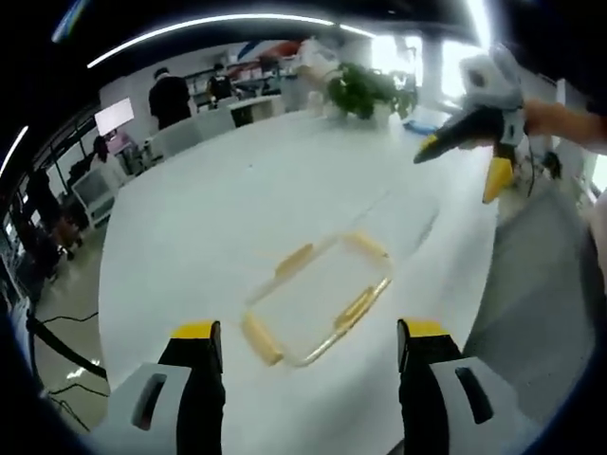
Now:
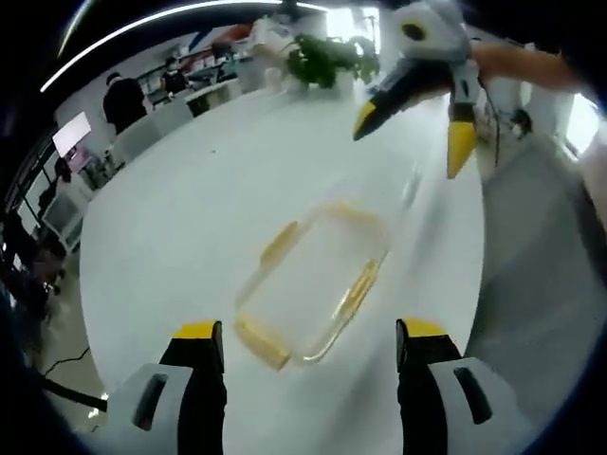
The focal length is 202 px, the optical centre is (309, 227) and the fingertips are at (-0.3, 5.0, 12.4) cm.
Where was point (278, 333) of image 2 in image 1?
[276, 334]
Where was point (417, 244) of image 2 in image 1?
[419, 279]
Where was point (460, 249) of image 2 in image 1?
[460, 290]
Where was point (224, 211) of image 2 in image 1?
[250, 223]
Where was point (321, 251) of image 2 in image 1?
[330, 272]
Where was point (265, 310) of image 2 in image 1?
[270, 313]
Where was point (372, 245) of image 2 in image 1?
[376, 274]
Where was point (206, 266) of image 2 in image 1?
[225, 268]
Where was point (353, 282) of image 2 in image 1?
[351, 302]
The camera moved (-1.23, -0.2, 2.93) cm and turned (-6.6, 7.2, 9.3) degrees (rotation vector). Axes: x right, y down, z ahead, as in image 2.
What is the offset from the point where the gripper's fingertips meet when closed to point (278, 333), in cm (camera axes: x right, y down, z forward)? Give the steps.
Match in image 1: (276, 334)
Lens distortion: too large to triangulate
Estimated depth ≈ 17.4 cm
Right of the camera ≈ -3.0 cm
Down from the camera ≈ 10.3 cm
Offset = (right, down, depth) − fingertips = (-3.0, 10.3, 17.4) − (-0.3, 5.0, 12.4) = (-2.7, 5.3, 5.0) cm
Between the fingers? no
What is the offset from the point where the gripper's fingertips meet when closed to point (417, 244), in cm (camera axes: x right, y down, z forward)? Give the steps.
Match in image 1: (419, 279)
Lens distortion: too large to triangulate
Estimated depth ≈ 22.3 cm
Right of the camera ≈ 13.4 cm
Down from the camera ≈ 2.0 cm
Offset = (right, down, depth) − fingertips = (13.4, 2.0, 22.3) − (-0.3, 5.0, 12.4) = (13.7, -3.0, 9.9) cm
Between the fingers? no
